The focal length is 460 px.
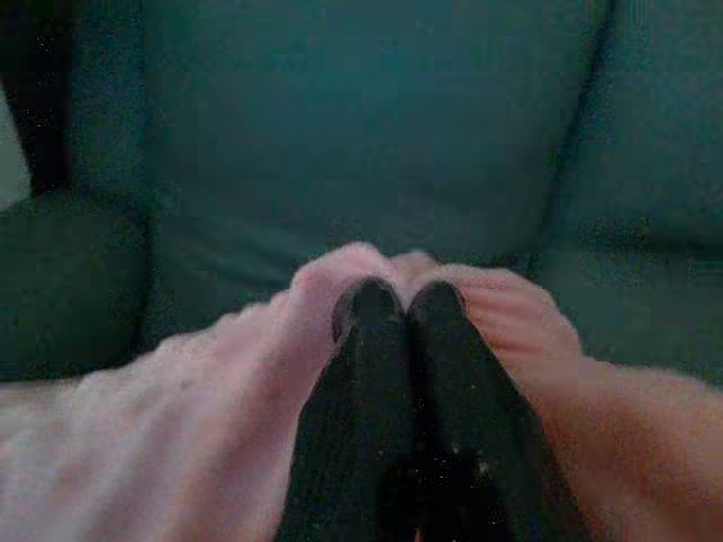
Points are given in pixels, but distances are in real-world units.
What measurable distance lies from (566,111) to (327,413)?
529mm

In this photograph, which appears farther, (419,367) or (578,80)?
(578,80)

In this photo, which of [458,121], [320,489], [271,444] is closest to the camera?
[320,489]

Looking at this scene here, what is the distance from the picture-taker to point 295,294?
0.347 ft

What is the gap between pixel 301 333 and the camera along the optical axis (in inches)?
3.95

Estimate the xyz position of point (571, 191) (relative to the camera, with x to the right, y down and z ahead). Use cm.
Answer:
(24.7, -8.5, 54.9)

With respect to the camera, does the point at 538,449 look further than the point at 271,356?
No

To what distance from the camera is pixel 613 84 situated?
1.672 feet

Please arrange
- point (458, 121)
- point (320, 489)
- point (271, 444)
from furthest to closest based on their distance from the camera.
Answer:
point (458, 121)
point (271, 444)
point (320, 489)

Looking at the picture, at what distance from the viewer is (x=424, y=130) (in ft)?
1.548

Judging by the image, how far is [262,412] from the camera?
9.1cm

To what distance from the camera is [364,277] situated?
0.101 m

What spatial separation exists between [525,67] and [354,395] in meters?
0.504

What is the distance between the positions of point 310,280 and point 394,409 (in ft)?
0.169

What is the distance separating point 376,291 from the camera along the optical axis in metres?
0.092

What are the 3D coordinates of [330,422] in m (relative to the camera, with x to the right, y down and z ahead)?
(-0.004, 0.021, 0.062)

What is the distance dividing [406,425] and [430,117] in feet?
1.466

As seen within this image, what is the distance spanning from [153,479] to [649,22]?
609 millimetres

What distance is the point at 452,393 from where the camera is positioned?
0.210ft

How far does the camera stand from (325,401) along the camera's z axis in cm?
6.5

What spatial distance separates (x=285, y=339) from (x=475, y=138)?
438mm

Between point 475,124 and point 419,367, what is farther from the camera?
point 475,124

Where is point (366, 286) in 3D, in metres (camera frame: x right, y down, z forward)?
(0.001, 0.005, 0.095)
